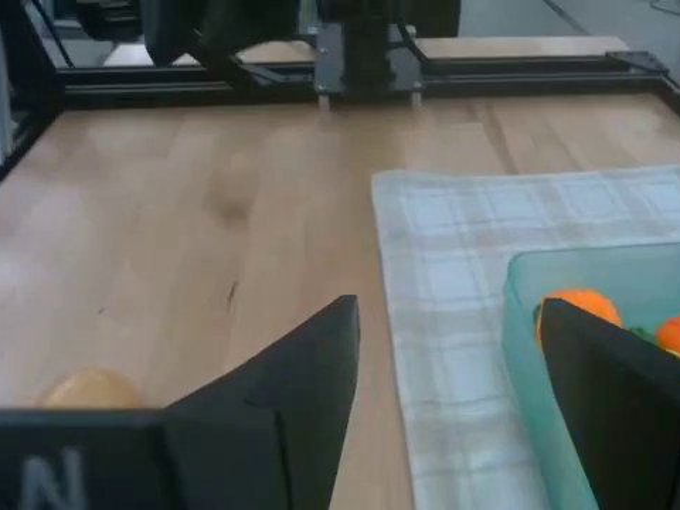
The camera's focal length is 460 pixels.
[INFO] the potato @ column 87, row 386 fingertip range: 22.7 centimeters
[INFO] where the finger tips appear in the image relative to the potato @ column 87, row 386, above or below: above
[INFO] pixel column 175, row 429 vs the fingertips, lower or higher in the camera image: lower
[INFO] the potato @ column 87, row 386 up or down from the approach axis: down
